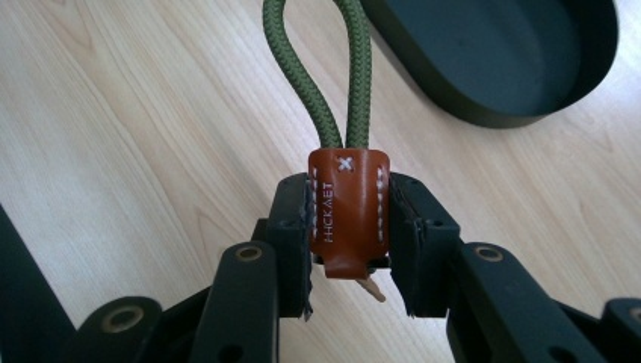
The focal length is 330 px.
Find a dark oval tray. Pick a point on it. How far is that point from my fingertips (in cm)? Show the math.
Where the fingertips would meet: at (345, 206), depth: about 11.2 cm
Dark oval tray: at (505, 58), depth: about 25.6 cm
Ahead = object depth - fingertip depth = 25.6 - 11.2 = 14.4 cm
Right of the fingertips: about 13.7 cm
Down from the fingertips: about -10.6 cm
Total distance = sqrt(ahead^2 + right^2 + down^2) = sqrt(14.4^2 + 13.7^2 + (-10.6)^2) = 22.5 cm
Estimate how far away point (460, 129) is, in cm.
24.6
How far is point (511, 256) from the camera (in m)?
0.070
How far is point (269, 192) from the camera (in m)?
0.226
